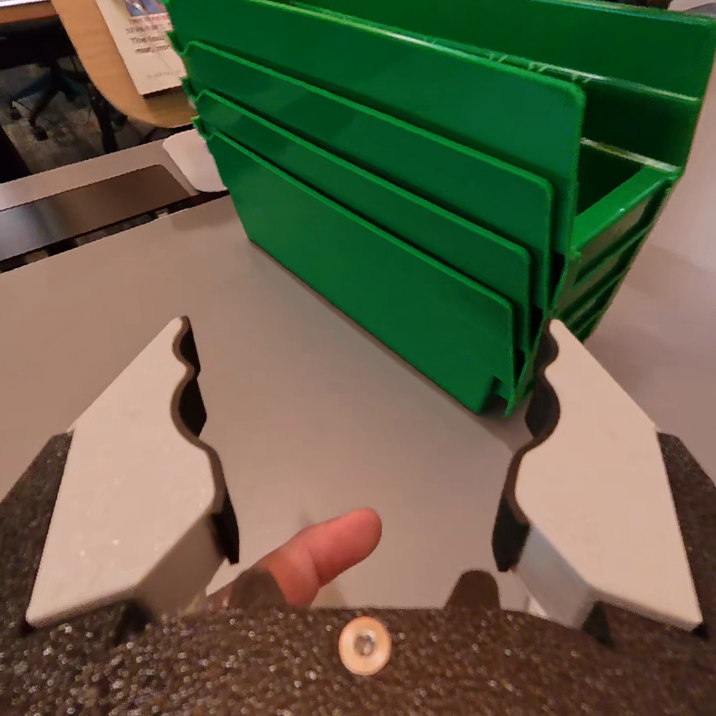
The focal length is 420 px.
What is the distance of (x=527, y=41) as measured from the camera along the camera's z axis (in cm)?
20.4

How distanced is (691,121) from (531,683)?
0.726ft

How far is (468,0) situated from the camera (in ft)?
0.701

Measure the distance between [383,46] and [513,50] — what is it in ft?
0.314

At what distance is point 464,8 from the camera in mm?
217

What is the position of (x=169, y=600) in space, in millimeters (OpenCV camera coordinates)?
(-28, 36, 64)

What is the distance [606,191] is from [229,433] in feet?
0.803

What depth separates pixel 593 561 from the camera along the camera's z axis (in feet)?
0.204

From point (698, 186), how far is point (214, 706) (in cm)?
56.1

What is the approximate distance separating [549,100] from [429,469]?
18.1cm

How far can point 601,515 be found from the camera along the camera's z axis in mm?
69

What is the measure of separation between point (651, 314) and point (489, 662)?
33.4 centimetres

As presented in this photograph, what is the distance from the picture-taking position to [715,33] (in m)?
0.155

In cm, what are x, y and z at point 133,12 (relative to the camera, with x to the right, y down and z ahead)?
(-16.4, -25.3, 31.4)

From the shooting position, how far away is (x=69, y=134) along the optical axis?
2.271m

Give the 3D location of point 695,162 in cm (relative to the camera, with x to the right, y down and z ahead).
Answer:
(36.9, -21.3, 44.9)

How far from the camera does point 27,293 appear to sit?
351mm

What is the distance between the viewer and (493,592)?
0.193 ft
